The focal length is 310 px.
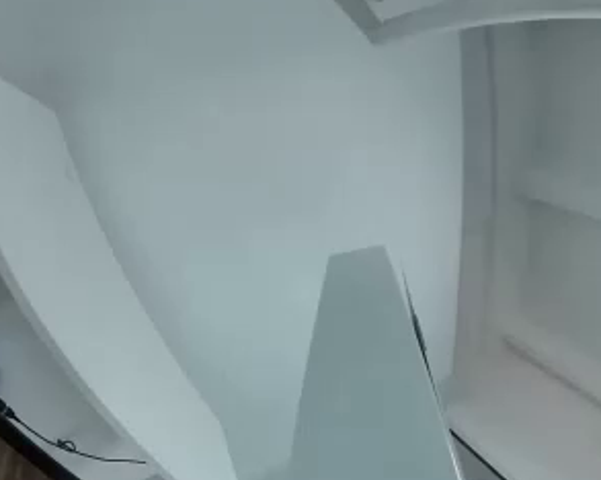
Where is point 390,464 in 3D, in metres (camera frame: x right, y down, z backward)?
(0.026, 0.070, -0.077)

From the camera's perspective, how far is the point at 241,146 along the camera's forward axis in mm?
758

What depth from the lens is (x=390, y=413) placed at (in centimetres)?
9.3

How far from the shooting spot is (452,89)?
0.838m

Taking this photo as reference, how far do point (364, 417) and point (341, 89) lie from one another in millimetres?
799

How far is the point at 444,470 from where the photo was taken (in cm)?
6.9

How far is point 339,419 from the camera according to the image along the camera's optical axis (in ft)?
0.321

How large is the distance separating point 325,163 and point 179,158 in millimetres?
340

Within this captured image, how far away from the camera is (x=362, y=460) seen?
3.22 inches

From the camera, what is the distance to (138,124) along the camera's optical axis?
0.677 metres

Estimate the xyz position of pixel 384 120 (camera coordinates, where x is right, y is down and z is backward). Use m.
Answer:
(0.206, -0.325, -0.823)

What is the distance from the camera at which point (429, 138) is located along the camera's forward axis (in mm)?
875

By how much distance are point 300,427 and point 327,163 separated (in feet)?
2.543

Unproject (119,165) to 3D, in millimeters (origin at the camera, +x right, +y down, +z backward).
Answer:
(-390, -176, -689)

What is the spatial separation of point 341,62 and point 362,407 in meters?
0.806

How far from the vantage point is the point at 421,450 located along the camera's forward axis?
0.078m
